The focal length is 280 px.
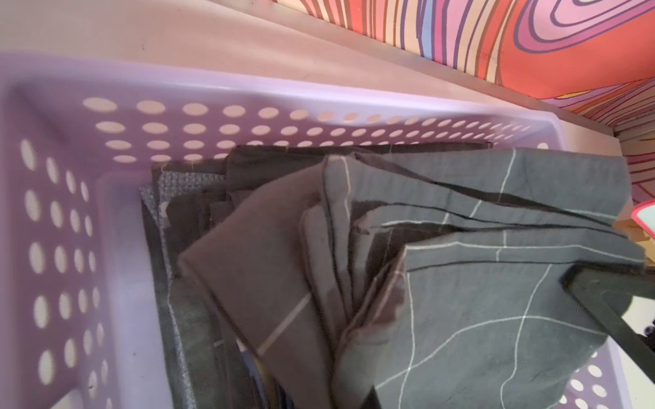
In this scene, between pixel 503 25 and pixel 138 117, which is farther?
pixel 503 25

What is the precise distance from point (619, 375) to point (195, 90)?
33.5cm

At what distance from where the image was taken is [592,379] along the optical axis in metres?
0.215

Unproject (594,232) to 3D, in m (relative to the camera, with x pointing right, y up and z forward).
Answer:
(0.155, -0.015, 0.155)

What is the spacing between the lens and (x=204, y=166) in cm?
14.7

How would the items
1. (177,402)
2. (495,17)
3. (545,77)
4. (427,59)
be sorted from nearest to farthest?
(177,402) → (495,17) → (427,59) → (545,77)

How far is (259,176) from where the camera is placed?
0.473 feet

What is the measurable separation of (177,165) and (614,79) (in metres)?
0.582

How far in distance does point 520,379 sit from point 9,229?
0.809ft

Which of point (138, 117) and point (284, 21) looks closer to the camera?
point (138, 117)

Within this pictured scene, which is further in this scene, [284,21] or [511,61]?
[511,61]

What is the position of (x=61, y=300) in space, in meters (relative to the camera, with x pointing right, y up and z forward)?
(-0.087, -0.030, 0.095)

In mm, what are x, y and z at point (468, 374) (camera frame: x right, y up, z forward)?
(79, -89, 149)

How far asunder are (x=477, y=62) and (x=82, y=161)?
389 millimetres

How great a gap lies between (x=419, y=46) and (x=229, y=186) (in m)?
0.271

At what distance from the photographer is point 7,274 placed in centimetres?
7.3

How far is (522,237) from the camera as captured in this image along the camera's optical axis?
0.148m

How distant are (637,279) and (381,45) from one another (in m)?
0.267

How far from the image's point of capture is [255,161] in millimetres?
145

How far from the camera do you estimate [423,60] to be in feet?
1.052

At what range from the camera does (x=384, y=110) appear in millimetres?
149

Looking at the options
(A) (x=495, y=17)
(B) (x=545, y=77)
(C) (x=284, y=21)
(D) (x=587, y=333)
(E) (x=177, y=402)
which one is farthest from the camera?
(B) (x=545, y=77)

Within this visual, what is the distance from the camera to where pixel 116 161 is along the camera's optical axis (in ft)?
0.452
